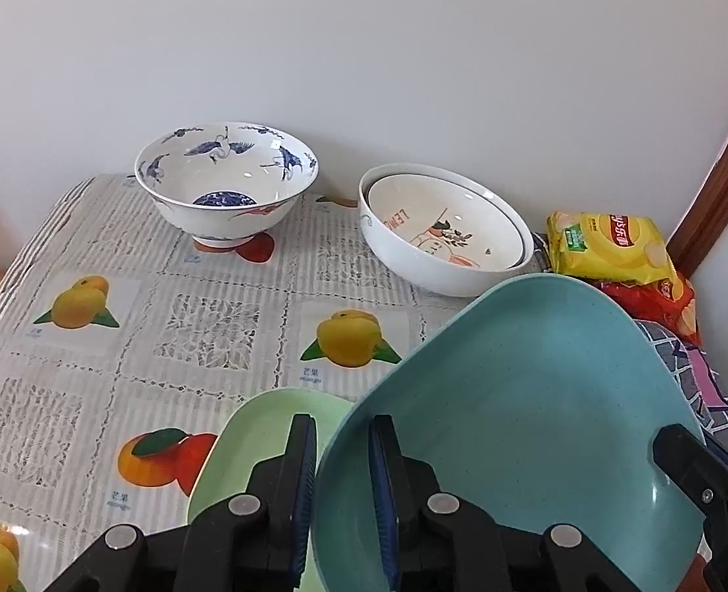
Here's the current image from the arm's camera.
Judging by eye, the table at <85, 368> is 25.9 centimeters from the camera.
Looking through the camera, the green plate at <255, 440> is about 24.5 centimeters away.
The blue-and-white bowl at <226, 184> sits 43.3 centimeters from the camera.
